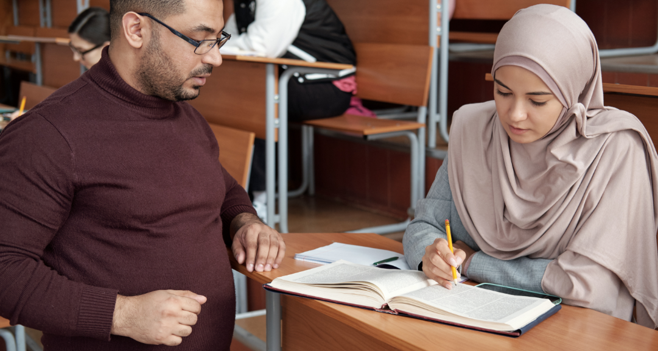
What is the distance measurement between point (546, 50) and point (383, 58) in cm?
186

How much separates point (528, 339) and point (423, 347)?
6.7 inches

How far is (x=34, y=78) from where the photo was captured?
18.5ft

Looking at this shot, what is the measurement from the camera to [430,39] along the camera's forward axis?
2846 mm

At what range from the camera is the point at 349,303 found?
1.06m

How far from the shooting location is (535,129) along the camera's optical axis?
1.20m

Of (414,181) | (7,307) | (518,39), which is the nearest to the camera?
(7,307)

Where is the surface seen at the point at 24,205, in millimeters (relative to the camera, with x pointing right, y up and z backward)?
(-519, -50, -1023)

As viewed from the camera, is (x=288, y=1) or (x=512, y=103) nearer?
(x=512, y=103)

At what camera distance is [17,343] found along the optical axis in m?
1.90

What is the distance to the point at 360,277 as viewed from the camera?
111cm

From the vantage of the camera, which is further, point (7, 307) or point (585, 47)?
point (585, 47)

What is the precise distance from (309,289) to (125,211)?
39 cm

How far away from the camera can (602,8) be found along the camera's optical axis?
3412mm

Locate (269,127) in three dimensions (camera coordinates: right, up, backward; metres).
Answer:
(-0.25, 0.20, -2.53)

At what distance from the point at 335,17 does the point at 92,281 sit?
7.57 feet

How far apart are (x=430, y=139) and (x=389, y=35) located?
58 centimetres

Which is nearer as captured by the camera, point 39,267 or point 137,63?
point 39,267

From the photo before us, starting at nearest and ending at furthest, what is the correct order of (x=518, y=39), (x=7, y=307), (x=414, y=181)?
(x=7, y=307) → (x=518, y=39) → (x=414, y=181)

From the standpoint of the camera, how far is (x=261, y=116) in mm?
2551

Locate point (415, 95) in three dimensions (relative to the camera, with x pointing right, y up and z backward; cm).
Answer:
(41, 38, -283)

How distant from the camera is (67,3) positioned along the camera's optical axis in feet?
18.2

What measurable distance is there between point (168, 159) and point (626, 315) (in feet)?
3.19
